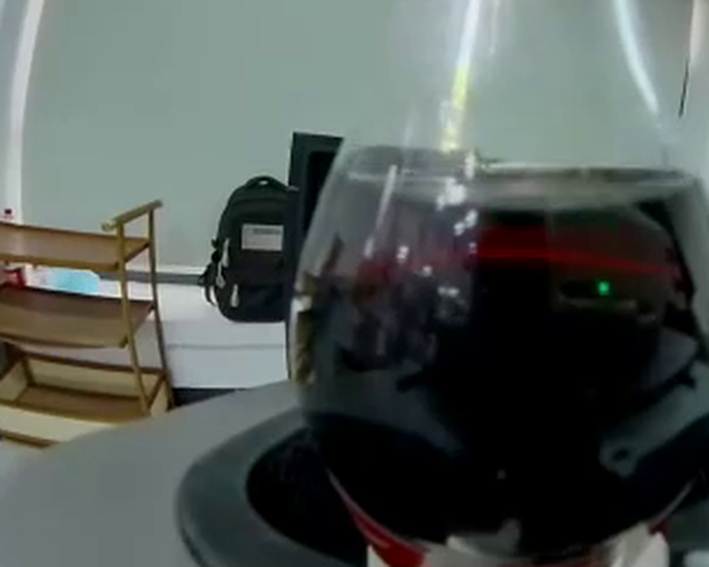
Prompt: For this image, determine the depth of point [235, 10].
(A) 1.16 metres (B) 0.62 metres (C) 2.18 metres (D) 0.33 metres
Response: A

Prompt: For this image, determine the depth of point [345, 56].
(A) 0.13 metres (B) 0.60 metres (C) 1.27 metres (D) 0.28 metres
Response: C

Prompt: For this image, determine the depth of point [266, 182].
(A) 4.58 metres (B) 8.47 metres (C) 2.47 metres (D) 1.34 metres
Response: D

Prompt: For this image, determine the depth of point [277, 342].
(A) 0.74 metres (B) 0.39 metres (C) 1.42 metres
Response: C

